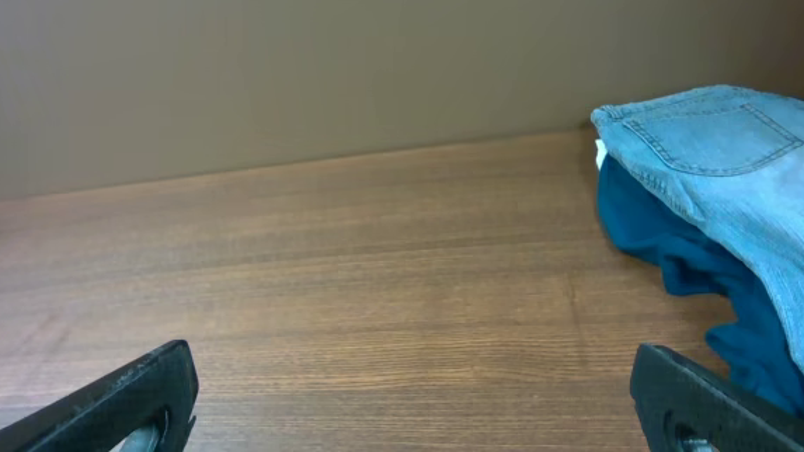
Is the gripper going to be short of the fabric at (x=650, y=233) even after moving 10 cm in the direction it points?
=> Yes.
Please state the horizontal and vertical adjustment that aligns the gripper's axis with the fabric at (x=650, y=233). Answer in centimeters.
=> 18.7 cm to the right, 11.1 cm down.
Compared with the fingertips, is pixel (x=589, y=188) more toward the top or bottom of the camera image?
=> Top.
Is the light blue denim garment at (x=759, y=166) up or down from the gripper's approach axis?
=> Down.
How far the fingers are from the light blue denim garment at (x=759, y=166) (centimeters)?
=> Approx. 41.3 cm.
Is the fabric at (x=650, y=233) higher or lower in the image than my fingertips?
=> Higher.
